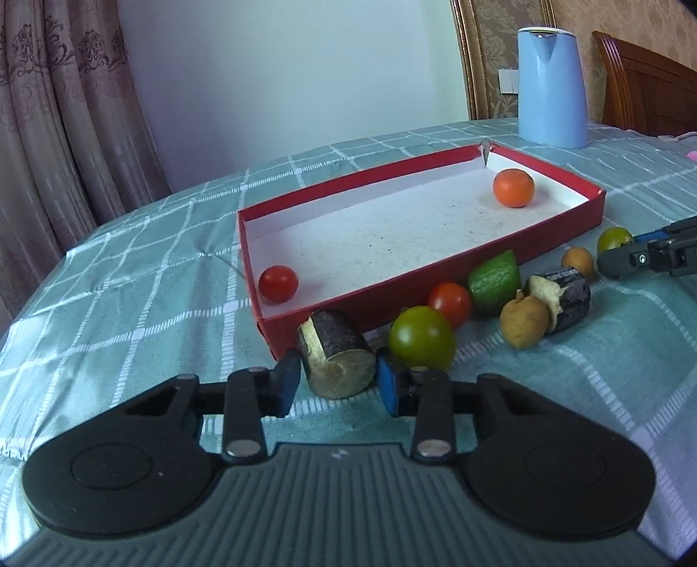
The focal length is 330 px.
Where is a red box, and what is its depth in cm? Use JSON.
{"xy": [431, 217], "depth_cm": 29.5}
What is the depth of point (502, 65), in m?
0.831
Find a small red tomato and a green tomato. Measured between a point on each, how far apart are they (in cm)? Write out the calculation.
Small red tomato: pixel (279, 280), depth ≈ 22.1 cm
Green tomato: pixel (422, 337), depth ≈ 14.5 cm
Difference in the image plane ≈ 8.4 cm
Depth difference = 22.1 - 14.5 = 7.6 cm
Straight-line distance = √(difference in the image plane² + depth difference²) = √(8.4² + 7.6²) = 11.3 cm
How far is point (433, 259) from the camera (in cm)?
24.0
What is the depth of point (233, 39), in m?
0.902
